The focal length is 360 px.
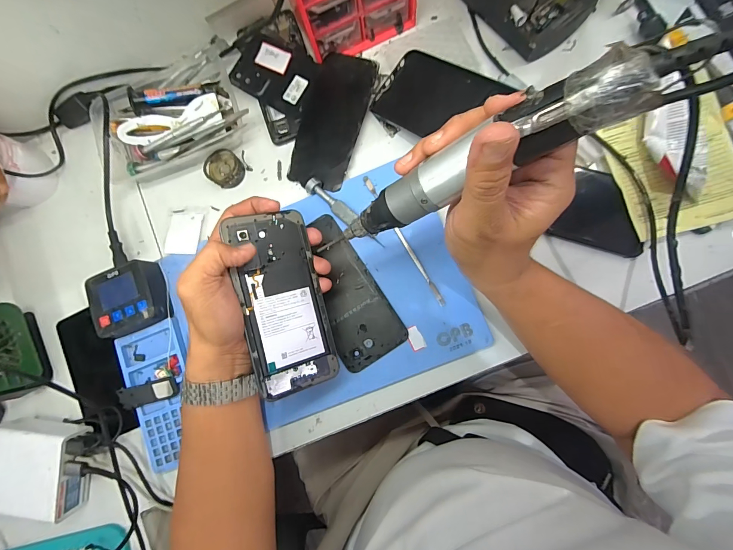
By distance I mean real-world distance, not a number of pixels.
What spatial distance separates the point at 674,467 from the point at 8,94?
0.76 metres

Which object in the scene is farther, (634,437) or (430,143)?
(634,437)

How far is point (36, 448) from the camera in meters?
0.36

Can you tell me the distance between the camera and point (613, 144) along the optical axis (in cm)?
37.0

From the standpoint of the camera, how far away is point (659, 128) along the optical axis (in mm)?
349

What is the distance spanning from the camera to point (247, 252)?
0.29 m

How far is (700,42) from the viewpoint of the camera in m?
0.14

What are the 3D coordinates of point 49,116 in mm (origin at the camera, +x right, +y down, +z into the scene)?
(-385, -192, 431)

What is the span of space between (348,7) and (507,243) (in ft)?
1.05

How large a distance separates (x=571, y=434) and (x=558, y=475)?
0.14 meters

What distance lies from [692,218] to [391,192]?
1.079 ft

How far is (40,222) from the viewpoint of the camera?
43.7cm

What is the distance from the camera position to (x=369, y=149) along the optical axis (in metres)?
0.40

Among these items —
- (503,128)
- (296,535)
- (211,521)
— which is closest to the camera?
(503,128)

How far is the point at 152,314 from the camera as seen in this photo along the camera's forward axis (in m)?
0.37

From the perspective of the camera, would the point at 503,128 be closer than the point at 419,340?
Yes

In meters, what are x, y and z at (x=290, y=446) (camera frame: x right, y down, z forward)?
(-0.080, 0.181, 0.375)

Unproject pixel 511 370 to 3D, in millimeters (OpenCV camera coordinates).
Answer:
(216, 143, 529)

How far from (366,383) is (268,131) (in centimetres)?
30.7

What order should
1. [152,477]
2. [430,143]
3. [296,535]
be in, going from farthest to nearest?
[296,535]
[152,477]
[430,143]

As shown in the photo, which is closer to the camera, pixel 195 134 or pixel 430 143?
pixel 430 143

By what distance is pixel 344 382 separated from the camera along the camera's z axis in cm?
36.8

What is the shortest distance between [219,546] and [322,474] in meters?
0.22
